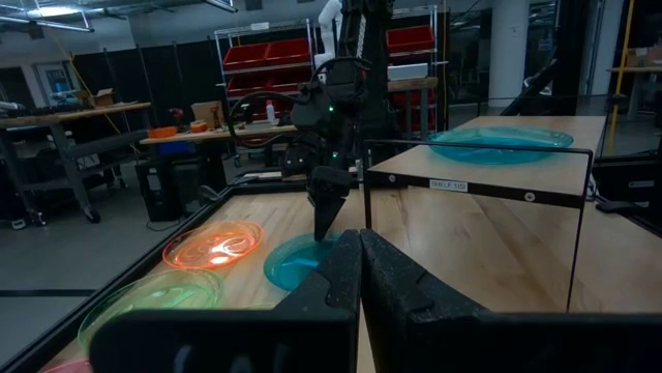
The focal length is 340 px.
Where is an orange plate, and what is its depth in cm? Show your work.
Location: (217, 244)
Opposite edges: (164, 258), (262, 233)
Apparent span = sqrt((262 - 164)^2 + (258 - 233)^2) = 101 px
Real span ≈ 15.8 cm
Distance = focal length * real span / apparent span = 340 * 15.8 / 101 = 53.2 cm
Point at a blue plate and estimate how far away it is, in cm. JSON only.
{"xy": [524, 136], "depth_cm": 37.7}
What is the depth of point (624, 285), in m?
0.368
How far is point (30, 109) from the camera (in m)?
3.150
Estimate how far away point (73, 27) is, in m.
4.457
